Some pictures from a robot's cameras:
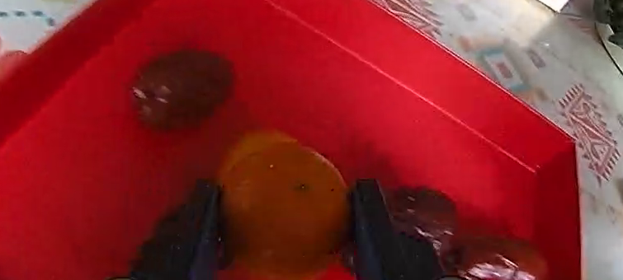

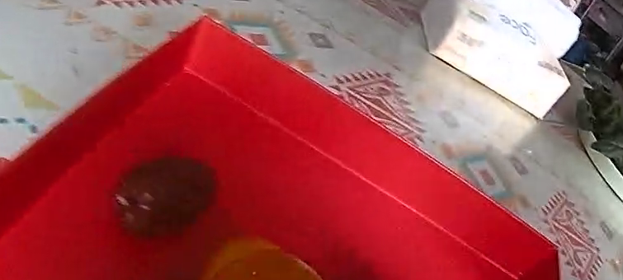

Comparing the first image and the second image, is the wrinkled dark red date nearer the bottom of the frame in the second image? yes
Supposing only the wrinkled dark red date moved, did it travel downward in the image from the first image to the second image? yes
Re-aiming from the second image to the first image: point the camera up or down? down
